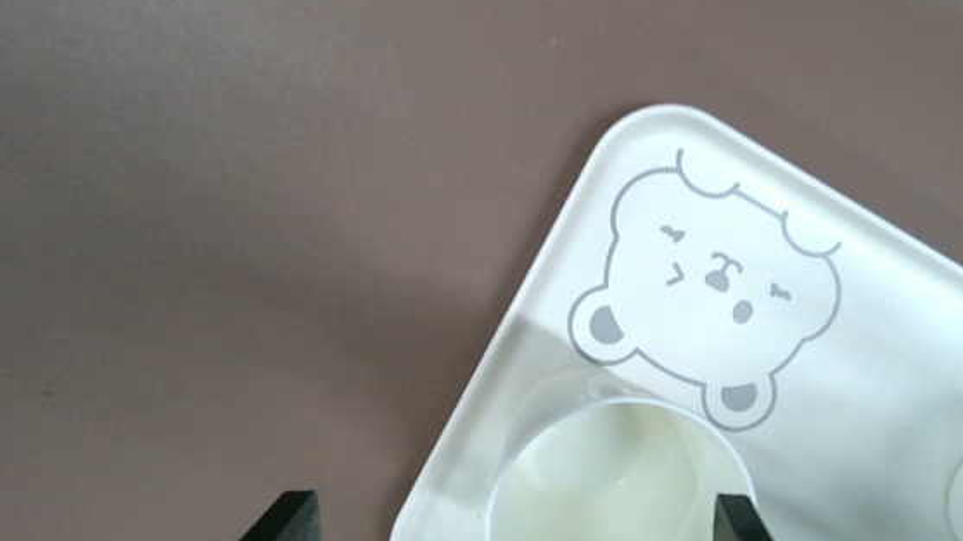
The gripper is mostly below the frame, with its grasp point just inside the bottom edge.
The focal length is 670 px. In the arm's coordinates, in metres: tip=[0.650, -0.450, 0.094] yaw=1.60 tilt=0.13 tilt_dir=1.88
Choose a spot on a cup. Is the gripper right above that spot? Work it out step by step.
Cup: at (612, 477)
Where the gripper would land: (507, 462)
Offset right in the picture ≈ 0.042 m
Offset up in the picture ≈ -0.021 m
Picture right, in the arm's axes = (cos(yaw), sin(yaw)) = (cos(1.60), sin(1.60)) = (-0.029, 1.000)
Picture up, in the arm's axes = (-sin(yaw), cos(yaw)) = (-1.000, -0.029)
Move = offset right × picture right + offset up × picture up = 0.042 × (-0.029, 1.000) + (-0.021) × (-1.000, -0.029) = (0.020, 0.043) m
Goal = tip + move = (0.650, -0.450) + (0.020, 0.043) = (0.670, -0.407) m
Length of the move = √(0.020² + 0.043²) = 0.047 m
Lined up (within 0.02 m)? 0.047 ≥ 0.02, so no
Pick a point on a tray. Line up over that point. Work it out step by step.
Tray: at (701, 270)
Where the gripper would land: (507, 462)
Offset right in the picture ≈ 0.080 m
Offset up in the picture ≈ 0.059 m
Picture right, in the arm's axes = (cos(yaw), sin(yaw)) = (cos(1.60), sin(1.60)) = (-0.029, 1.000)
Picture up, in the arm's axes = (-sin(yaw), cos(yaw)) = (-1.000, -0.029)
Move = offset right × picture right + offset up × picture up = 0.080 × (-0.029, 1.000) + 0.059 × (-1.000, -0.029) = (-0.061, 0.078) m
Goal = tip + move = (0.650, -0.450) + (-0.061, 0.078) = (0.589, -0.372) m
Length of the move = √((-0.061)² + 0.078²) = 0.099 m
Already lined up (within 0.02 m)? 0.099 ≥ 0.02, so no
